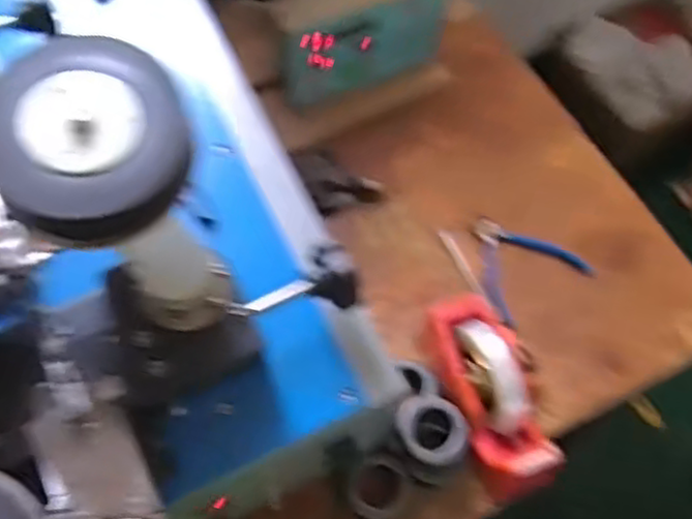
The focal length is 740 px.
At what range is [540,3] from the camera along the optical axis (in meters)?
1.63

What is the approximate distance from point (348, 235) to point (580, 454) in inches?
44.36

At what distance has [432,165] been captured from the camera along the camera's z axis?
0.98 meters

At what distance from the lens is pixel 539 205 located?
954mm

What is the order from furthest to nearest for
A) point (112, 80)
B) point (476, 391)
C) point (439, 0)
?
point (439, 0) > point (476, 391) > point (112, 80)

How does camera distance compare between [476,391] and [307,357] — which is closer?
[307,357]

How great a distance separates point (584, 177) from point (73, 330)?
0.66 meters

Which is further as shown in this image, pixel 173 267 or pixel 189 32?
pixel 189 32

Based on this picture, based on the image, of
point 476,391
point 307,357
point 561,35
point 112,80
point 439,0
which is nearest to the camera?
point 112,80

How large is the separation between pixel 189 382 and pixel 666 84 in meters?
1.39

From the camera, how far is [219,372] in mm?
584

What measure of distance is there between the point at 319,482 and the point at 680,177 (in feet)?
4.05

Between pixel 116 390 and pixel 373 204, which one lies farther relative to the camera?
pixel 373 204

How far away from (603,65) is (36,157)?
4.857 feet

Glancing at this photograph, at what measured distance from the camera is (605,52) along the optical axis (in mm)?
1660

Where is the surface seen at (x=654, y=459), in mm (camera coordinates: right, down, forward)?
(658, 428, 1611)

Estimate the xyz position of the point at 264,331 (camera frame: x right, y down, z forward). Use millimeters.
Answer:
(-68, 60, 612)

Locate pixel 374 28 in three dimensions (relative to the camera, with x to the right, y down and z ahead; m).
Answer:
(0.036, -0.290, 0.926)

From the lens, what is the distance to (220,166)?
0.71m

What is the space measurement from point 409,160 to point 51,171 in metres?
0.60

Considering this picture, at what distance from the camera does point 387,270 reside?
0.89 meters

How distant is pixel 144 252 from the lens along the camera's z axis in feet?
1.85

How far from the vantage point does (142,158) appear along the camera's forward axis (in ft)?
1.50
